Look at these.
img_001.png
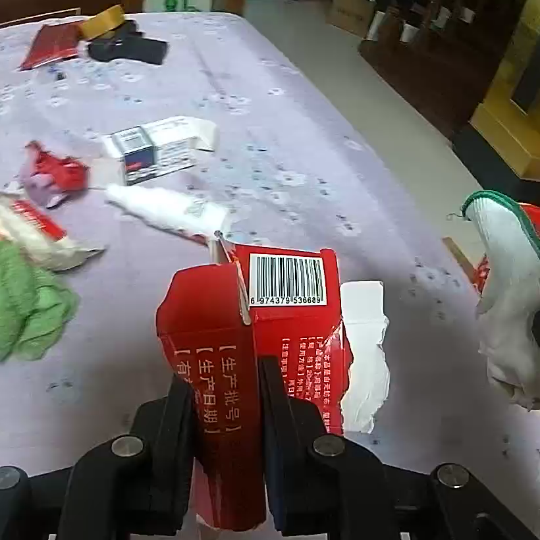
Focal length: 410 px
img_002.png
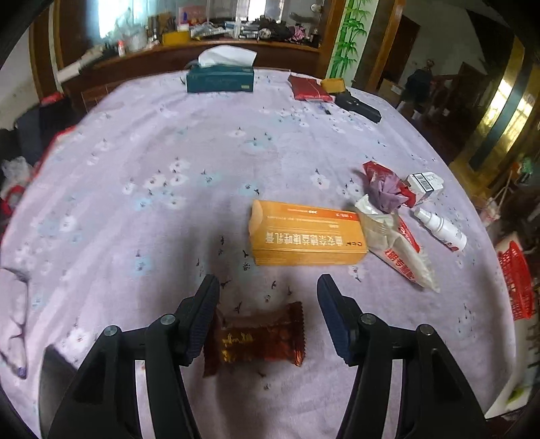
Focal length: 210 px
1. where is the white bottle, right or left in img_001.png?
Left.
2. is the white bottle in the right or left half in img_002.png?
Right.
